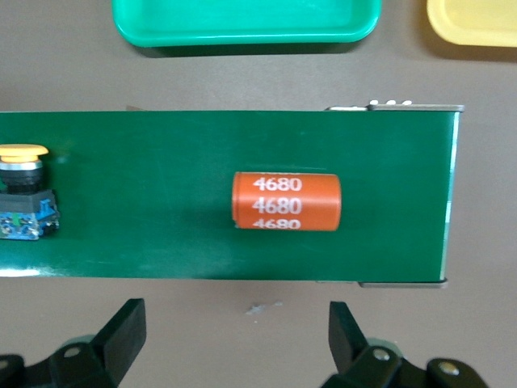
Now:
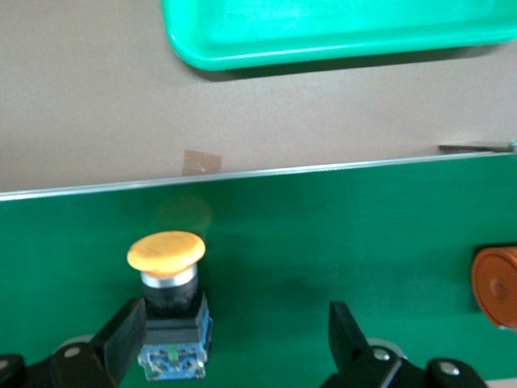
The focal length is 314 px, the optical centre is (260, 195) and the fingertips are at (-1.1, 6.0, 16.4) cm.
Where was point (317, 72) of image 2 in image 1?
[224, 56]
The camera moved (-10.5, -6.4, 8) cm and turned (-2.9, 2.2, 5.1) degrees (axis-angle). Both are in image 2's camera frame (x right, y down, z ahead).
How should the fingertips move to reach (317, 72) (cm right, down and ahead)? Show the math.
Match in image 1: (224, 56)
Lens distortion: small
Corrected for the turn = (224, 56) rotated by (2.9, -2.2, -5.1) degrees = (197, 40)
Parallax in x = 197 - 317 = -120 px
Pixels from centre = 197 - 260 = -63 px
Depth = (focal length * move right - pixels from centre * move ahead) / parallax = (314 * (-10.5) - (-63) * 8) / (-120) = (-3297 - (-504)) / (-120) = -2793 / (-120) = 23.3 cm
Right of the camera = (x - centre x) * depth / focal length = (317 - 260) * 23.3 / 314 = 4.2 cm
Down from the camera = (y - centre y) * depth / focal length = (72 - 195) * 23.3 / 314 = -9.1 cm
Offset = (right, down, depth) - fingertips = (4.2, -9.1, 23.3) - (-1.1, 6.0, 16.4) = (5.3, -15.1, 6.9) cm
Between the fingers? no
